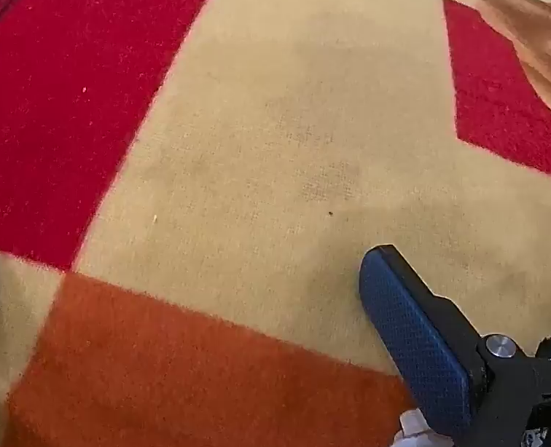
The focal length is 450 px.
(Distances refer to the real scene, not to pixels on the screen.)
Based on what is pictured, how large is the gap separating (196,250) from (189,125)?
0.130ft

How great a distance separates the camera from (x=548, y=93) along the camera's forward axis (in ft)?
0.57

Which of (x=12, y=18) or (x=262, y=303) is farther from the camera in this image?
(x=12, y=18)

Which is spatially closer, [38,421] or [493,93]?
[38,421]

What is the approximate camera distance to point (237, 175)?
12.7 cm

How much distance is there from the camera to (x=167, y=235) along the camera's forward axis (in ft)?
0.38

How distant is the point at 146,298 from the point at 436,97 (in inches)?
4.76

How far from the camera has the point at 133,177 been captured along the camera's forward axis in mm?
120

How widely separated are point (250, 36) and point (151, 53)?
0.119 feet

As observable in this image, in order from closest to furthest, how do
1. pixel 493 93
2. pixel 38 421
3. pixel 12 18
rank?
pixel 38 421
pixel 12 18
pixel 493 93

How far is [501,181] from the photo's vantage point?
0.14 meters

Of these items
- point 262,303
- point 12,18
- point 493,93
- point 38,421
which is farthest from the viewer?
point 493,93

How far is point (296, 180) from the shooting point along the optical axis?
130 mm

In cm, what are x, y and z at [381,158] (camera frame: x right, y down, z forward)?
(3.4, -1.9, 13.9)

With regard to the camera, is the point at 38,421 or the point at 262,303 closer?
the point at 38,421

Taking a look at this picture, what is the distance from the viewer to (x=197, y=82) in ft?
0.45

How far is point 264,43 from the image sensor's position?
0.15 meters

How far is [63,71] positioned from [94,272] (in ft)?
0.23

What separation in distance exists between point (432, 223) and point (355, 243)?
27 mm

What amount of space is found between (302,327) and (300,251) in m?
0.02

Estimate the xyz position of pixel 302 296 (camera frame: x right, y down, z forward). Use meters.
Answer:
(0.007, 0.019, 0.116)

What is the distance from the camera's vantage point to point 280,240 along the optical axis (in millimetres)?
121

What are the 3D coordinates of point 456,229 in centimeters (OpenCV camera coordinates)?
(5.7, 0.4, 13.4)
